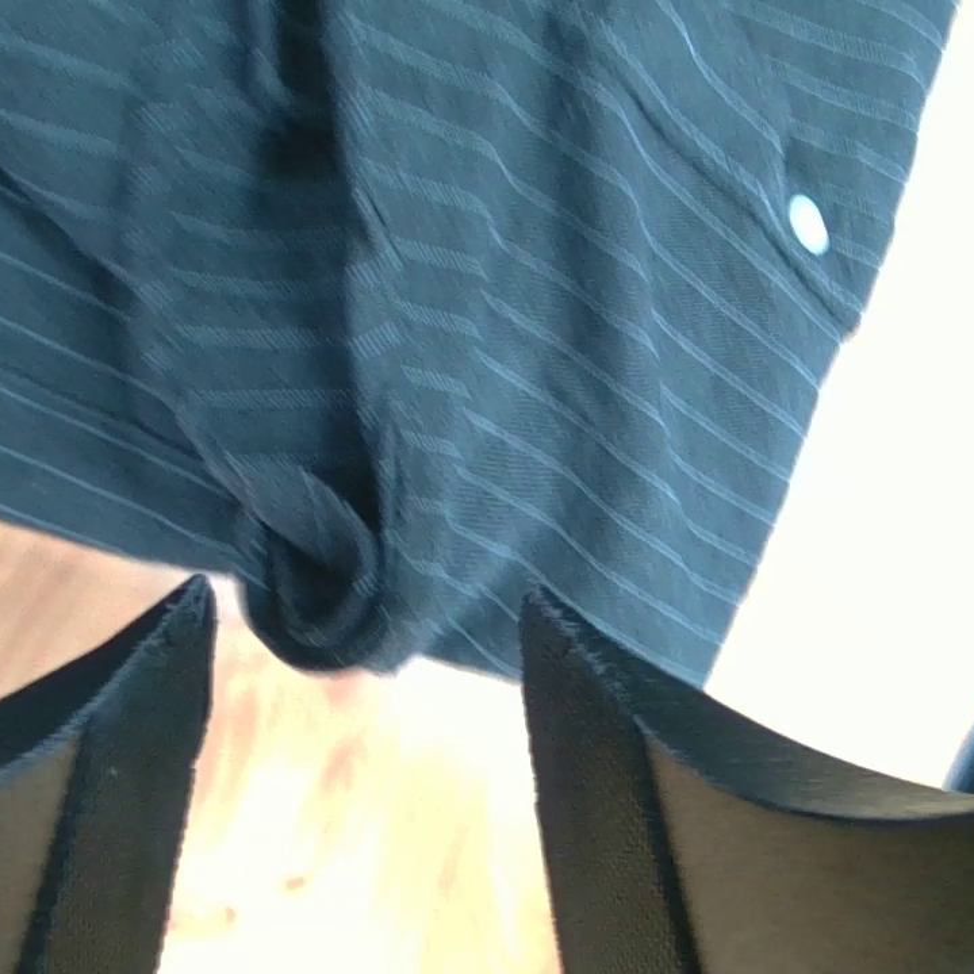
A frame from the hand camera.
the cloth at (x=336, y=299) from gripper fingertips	0.07 metres.
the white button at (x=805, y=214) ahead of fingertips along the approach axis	0.11 metres.
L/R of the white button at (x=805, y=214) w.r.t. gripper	Right.
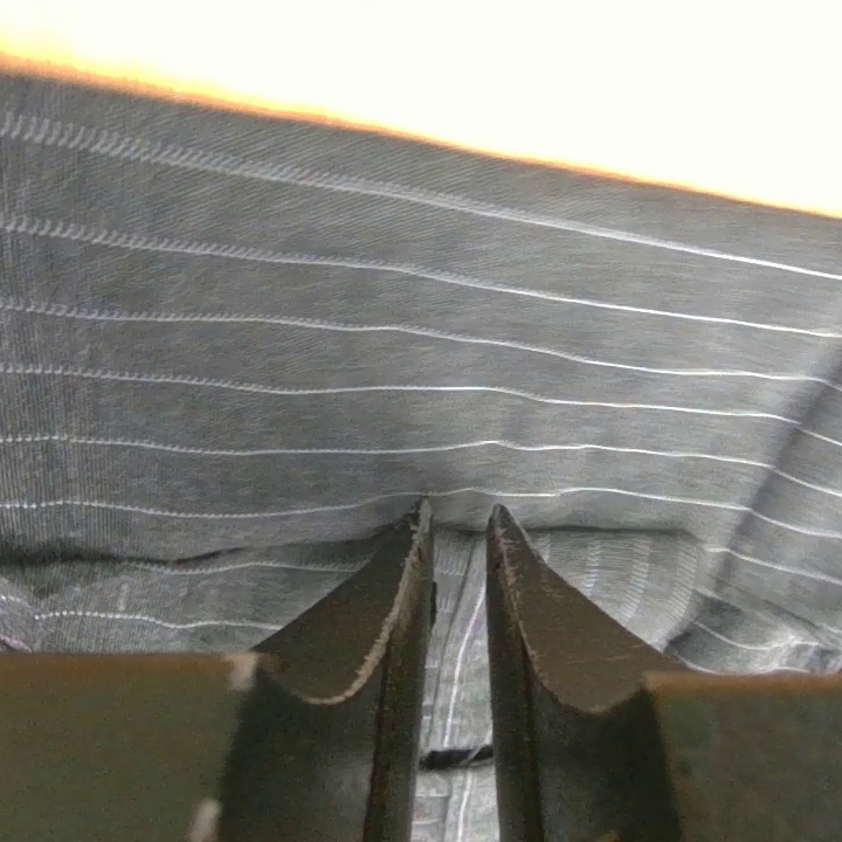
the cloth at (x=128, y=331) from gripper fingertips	0.07 metres.
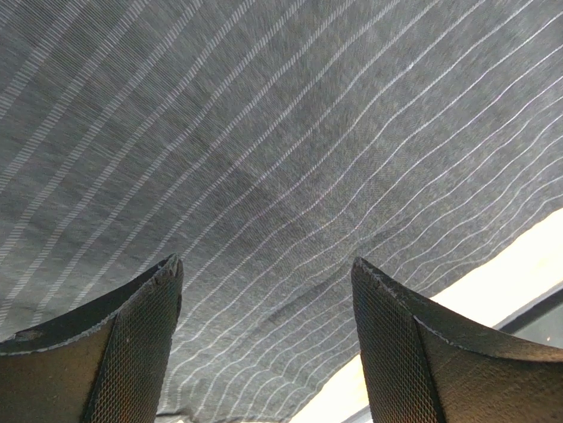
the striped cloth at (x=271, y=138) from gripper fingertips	0.05 metres.
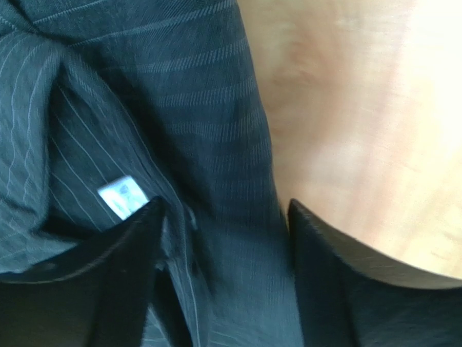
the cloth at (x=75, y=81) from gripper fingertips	0.08 metres.
